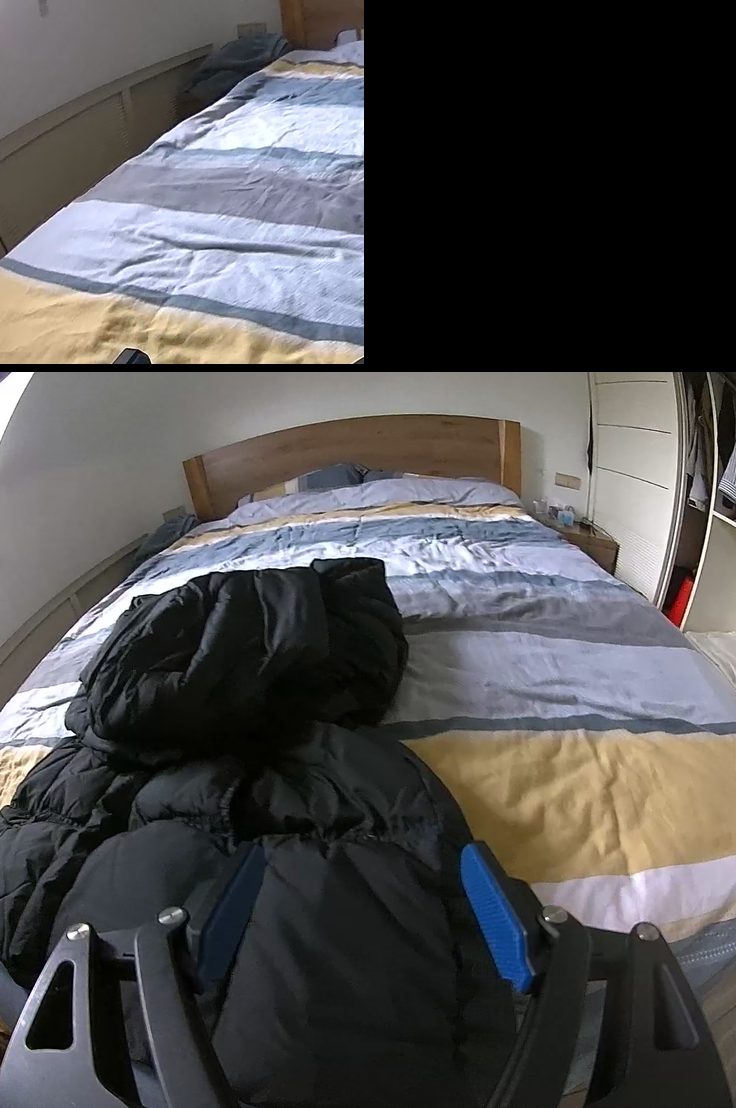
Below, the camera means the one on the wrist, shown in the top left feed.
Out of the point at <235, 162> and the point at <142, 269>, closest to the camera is the point at <142, 269>.
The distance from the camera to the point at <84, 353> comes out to 0.383 m.
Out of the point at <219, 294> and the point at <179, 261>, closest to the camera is the point at <219, 294>.
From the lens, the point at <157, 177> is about 0.738 m away.
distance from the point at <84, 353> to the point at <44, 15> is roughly 1.178 m
